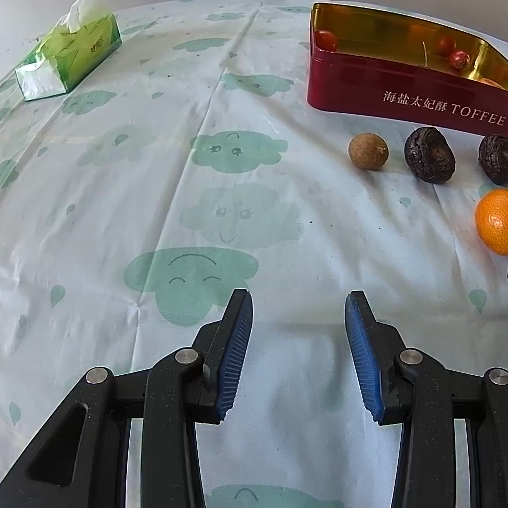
Comparing the small brown fruit at (368,150) with the orange at (503,215), the longer one in reality is the orange.
Vertical direction in the photo, the tissue pack at (84,38) to the small brown fruit at (368,150): down.
The side of the image the small brown fruit at (368,150) must move toward to reach the orange at (503,215) is the right.
The tissue pack at (84,38) lies, in relation to the orange at (503,215), on the left side of it in the image.
the orange at (503,215) is the destination; in depth from the camera, the tissue pack at (84,38) goes closer
Considering only the image's vertical axis, the way the orange at (503,215) lies from the tissue pack at (84,38) is down.
